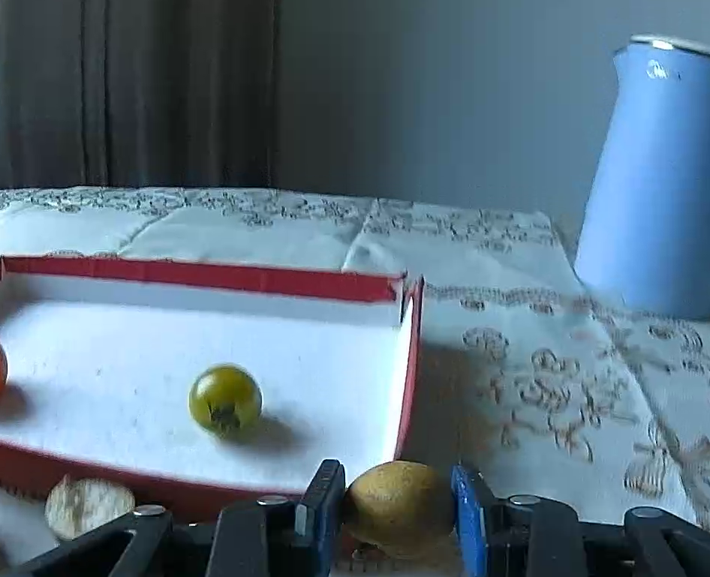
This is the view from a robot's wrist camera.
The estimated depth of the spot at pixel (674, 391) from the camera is 30.5 cm.
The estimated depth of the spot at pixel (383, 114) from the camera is 120.7 cm.
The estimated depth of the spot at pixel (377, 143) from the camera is 123.7 cm.
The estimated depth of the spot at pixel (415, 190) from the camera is 122.8 cm.
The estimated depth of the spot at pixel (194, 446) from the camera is 24.7 cm.
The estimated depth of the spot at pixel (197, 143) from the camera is 123.9 cm.
